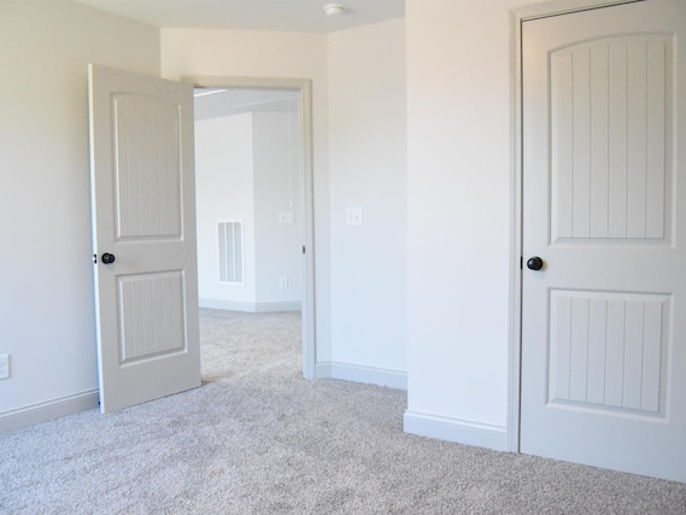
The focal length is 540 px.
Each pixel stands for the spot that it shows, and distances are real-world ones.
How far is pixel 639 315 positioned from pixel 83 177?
9.87 feet

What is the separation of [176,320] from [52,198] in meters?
1.04

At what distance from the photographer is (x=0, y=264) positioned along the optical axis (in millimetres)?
2804

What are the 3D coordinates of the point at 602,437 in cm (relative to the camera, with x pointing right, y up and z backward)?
(113, -79, -237)

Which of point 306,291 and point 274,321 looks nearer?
point 306,291

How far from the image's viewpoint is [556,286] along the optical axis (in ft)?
7.98

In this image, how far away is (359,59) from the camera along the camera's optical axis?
3.62m

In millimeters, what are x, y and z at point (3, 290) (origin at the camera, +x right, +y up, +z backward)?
(-1796, -172, -2820)

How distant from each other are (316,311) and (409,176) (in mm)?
1425

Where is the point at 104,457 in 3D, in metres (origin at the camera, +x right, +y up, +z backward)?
(-1.12, -0.93, -2.50)

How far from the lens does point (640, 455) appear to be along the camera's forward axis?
230cm

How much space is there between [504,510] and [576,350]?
795mm

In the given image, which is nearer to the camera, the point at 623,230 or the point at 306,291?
the point at 623,230

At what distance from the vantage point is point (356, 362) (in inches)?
148

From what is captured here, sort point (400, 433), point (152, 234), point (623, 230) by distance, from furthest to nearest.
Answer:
point (152, 234) > point (400, 433) > point (623, 230)

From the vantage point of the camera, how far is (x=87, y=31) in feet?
10.4

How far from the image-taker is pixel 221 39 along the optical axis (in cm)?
361

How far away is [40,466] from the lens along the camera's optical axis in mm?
2419

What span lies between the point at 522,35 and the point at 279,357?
118 inches

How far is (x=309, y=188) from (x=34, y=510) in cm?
241

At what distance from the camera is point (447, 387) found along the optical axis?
2694 millimetres

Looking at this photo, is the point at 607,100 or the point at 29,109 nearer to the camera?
the point at 607,100

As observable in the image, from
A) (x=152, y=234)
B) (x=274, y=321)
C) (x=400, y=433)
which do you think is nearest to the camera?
(x=400, y=433)
